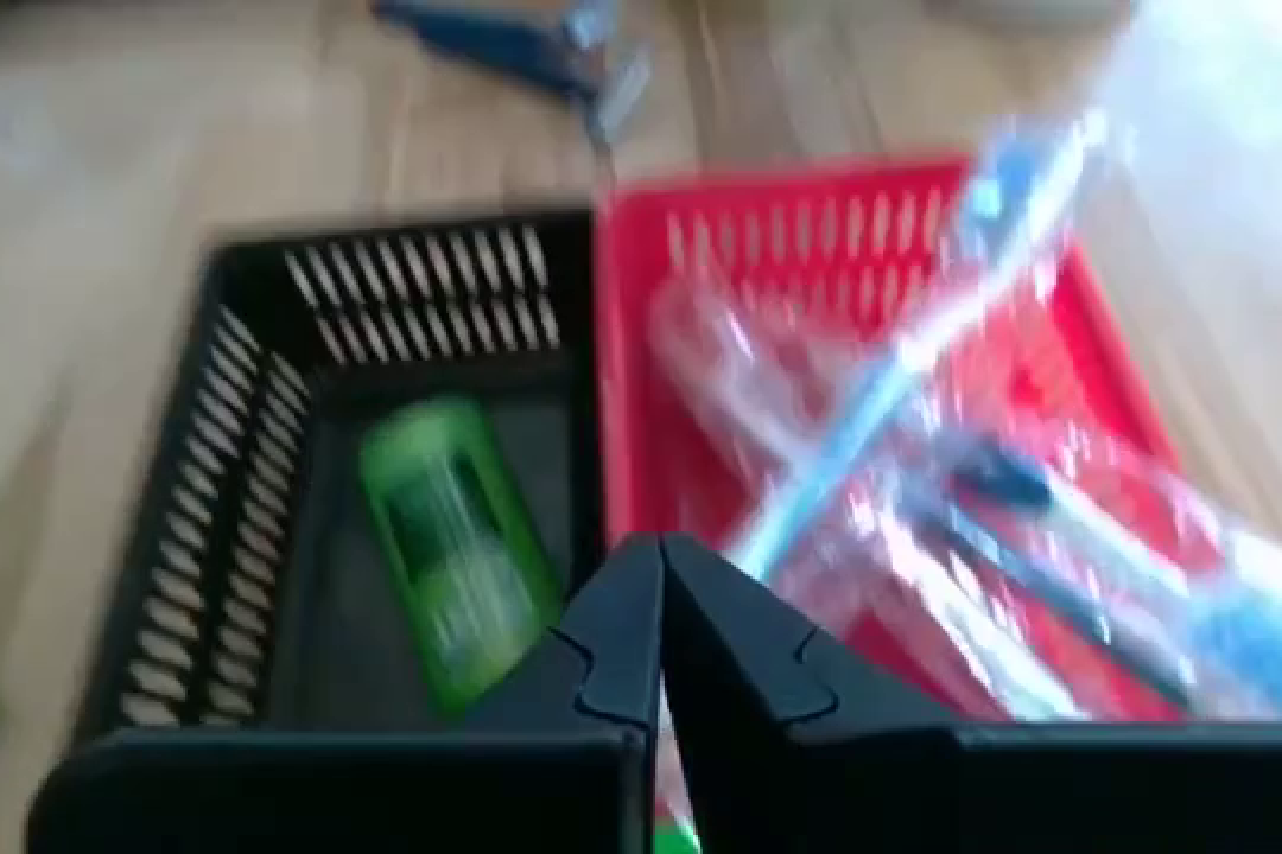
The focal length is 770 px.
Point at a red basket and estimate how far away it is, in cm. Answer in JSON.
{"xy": [820, 238], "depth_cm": 21.4}
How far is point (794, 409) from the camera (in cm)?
17.9
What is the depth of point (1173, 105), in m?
0.280
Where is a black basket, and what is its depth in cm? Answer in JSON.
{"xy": [354, 321], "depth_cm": 23.4}
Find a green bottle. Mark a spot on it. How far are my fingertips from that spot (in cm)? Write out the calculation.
Where the fingertips would meet: at (669, 557), depth: about 10.9 cm
Green bottle: at (476, 580), depth: about 18.7 cm
Forward = object depth - fingertip depth = 18.7 - 10.9 = 7.8 cm
Right of the fingertips: about -3.9 cm
Down from the fingertips: about 1.9 cm
Total distance = sqrt(forward^2 + right^2 + down^2) = sqrt(7.8^2 + (-3.9)^2 + 1.9^2) = 8.9 cm
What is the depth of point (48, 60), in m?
0.364
